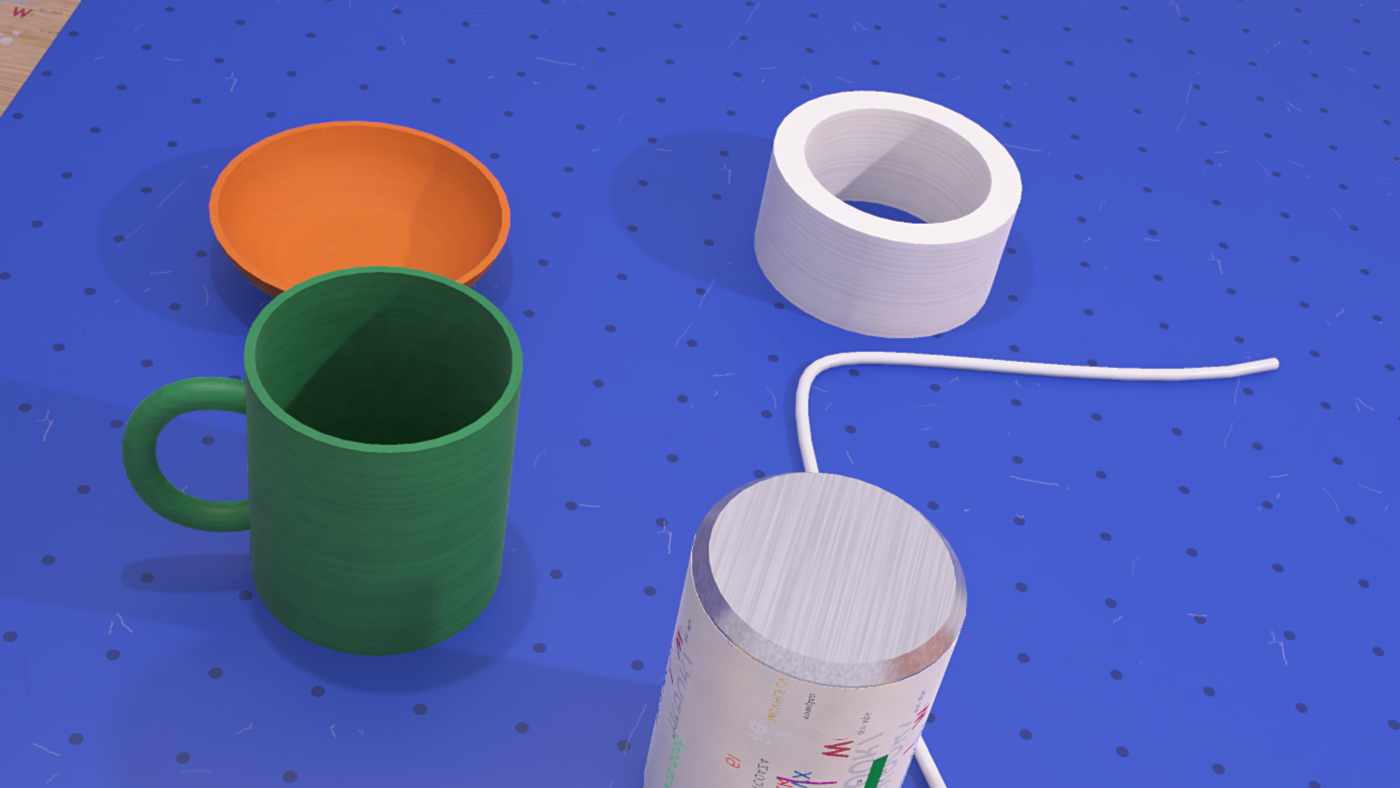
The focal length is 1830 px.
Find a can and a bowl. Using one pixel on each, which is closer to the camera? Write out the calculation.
Can: at (806, 639), depth ≈ 46.1 cm
Bowl: at (357, 205), depth ≈ 72.5 cm
Compare the depths: 46.1 < 72.5
Closer to the camera: can
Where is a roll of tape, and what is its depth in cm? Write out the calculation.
Pixel: (868, 252)
Edge pixels: (767, 175), (1001, 253)
Size in the image = √((1001 - 767)² + (253 - 175)²) = 247 px
True size ≈ 9.6 cm
Depth = focal length · true size / size in the image = 1830 · 9.6 / 247 = 71.1 cm
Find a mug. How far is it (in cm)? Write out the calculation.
Pixel: (355, 506)
Edge pixels: (252, 574), (490, 302)
Size in the image = √((490 - 252)² + (574 - 302)²) = 361 px
True size ≈ 11.4 cm
Depth = focal length · true size / size in the image = 1830 · 11.4 / 361 = 57.8 cm
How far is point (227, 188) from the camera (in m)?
0.688
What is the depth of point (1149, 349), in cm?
74.1
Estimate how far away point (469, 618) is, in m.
0.586
